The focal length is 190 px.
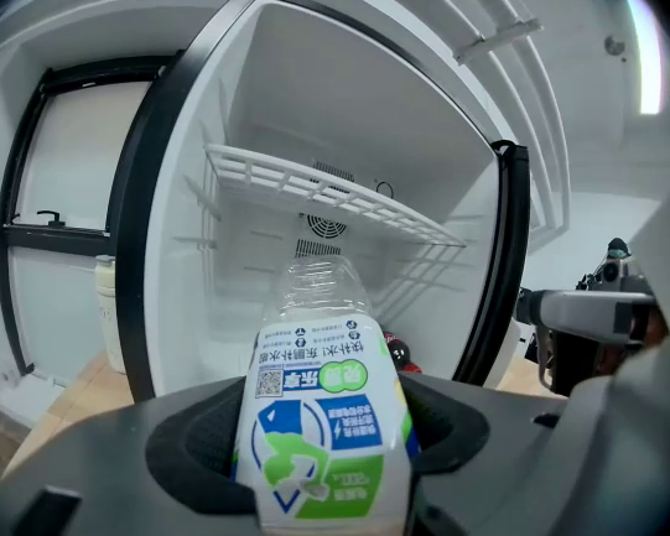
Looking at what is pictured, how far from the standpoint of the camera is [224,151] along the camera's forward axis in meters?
0.117

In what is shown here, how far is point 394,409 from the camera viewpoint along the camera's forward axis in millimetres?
61

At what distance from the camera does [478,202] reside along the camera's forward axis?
0.847ft

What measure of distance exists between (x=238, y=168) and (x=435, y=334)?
36.3cm

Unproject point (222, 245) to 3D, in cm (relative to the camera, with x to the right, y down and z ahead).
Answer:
(-17.2, -3.6, 25.6)

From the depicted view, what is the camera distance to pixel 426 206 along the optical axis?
1.146 feet

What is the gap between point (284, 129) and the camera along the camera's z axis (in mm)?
268

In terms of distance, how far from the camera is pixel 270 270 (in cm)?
30.7

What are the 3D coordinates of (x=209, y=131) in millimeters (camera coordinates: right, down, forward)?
(-94, -109, 110)

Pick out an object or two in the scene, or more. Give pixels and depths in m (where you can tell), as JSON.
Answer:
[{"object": "bottle", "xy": [321, 436], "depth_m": 0.055}, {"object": "pale jar", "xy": [107, 306]}, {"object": "open fridge", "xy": [326, 168]}]

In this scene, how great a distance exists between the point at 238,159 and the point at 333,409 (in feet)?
0.585

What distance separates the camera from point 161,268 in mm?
84

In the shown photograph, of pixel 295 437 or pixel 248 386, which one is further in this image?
pixel 248 386

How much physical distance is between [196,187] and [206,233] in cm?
7.1

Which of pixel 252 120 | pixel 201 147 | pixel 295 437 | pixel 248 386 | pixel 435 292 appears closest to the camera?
pixel 295 437

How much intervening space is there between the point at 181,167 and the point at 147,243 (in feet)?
0.164

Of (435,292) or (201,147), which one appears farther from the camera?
(435,292)

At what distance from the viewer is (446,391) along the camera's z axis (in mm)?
67
